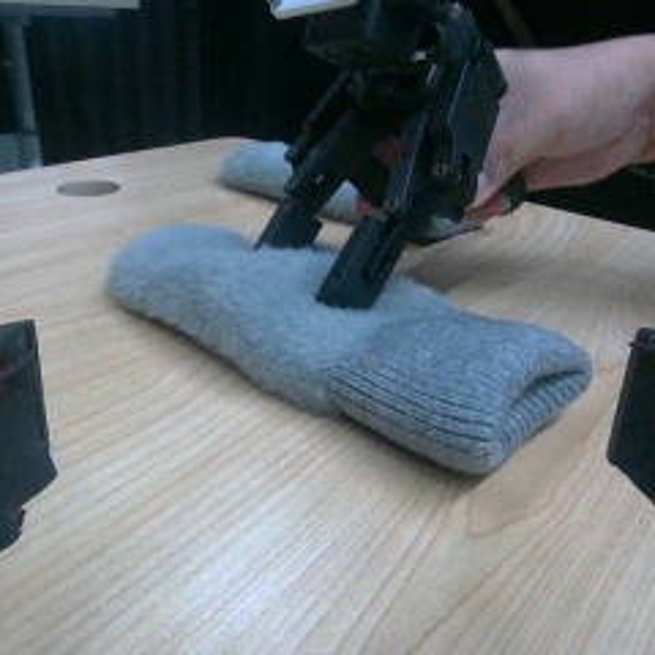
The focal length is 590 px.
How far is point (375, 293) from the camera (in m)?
0.245
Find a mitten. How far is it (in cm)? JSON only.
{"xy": [350, 328], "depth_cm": 22.9}
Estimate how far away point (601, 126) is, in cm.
27.8
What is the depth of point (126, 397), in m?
0.228
